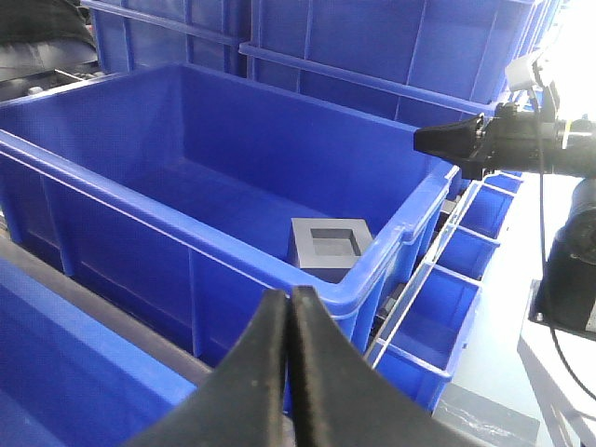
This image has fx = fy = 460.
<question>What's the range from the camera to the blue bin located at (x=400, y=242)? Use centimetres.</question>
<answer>around 39.0 centimetres</answer>
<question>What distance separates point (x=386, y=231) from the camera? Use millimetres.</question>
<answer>around 384 millimetres</answer>
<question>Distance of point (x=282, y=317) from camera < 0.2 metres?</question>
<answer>yes</answer>
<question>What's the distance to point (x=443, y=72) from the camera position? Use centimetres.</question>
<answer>around 69.5 centimetres</answer>
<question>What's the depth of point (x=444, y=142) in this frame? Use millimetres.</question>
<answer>around 502 millimetres</answer>
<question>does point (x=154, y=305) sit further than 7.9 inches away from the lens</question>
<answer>yes</answer>
